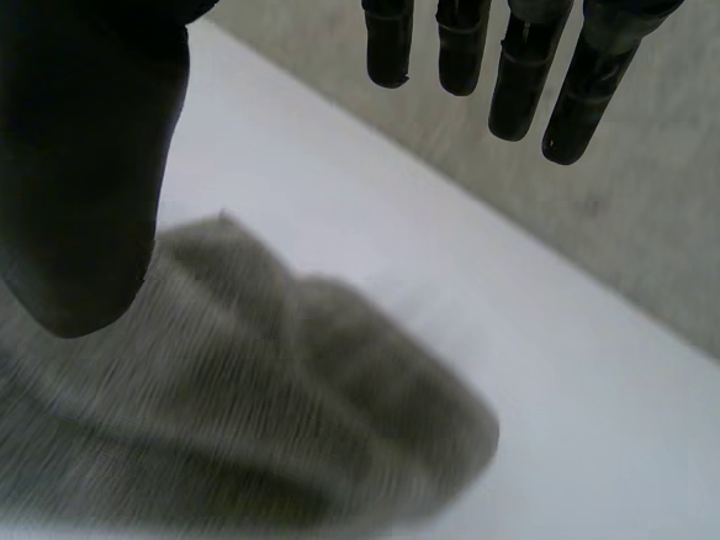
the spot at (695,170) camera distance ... 48.8 centimetres
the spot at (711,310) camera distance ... 51.9 centimetres
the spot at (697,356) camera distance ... 52.3 centimetres
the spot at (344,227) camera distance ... 43.4 centimetres
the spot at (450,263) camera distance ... 46.4 centimetres
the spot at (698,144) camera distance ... 48.0 centimetres
